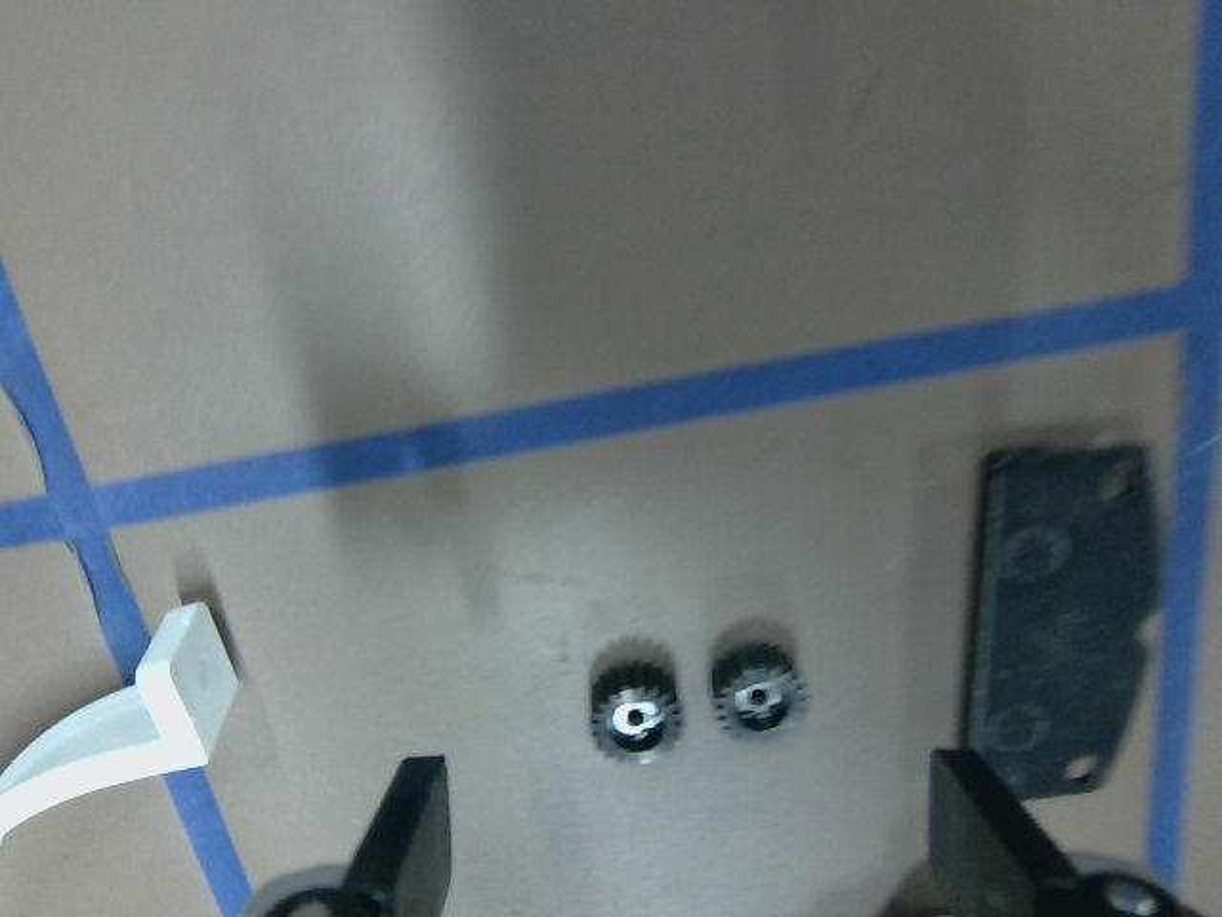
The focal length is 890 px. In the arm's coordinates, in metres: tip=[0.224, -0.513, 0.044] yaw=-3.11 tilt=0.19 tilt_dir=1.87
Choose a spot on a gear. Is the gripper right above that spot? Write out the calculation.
Gear: at (634, 702)
Where the gripper would land: (659, 647)
Offset right in the image: about -0.007 m
Offset up in the image: about -0.010 m
Image right, in the arm's axes = (cos(yaw), sin(yaw)) = (cos(-3.11), sin(-3.11)) = (-1.000, -0.032)
Image up, in the arm's axes = (-sin(yaw), cos(yaw)) = (0.032, -1.000)
Move = offset right * image right + offset up * image up = -0.007 * (-1.000, -0.032) + (-0.010) * (0.032, -1.000) = (0.007, 0.010) m
New position = tip + move = (0.224, -0.513) + (0.007, 0.010) = (0.231, -0.503) m
Distance to move = sqrt(0.007^2 + 0.010^2) = 0.012 m
Lined up (within 0.02 m)? 0.012 < 0.02, so yes
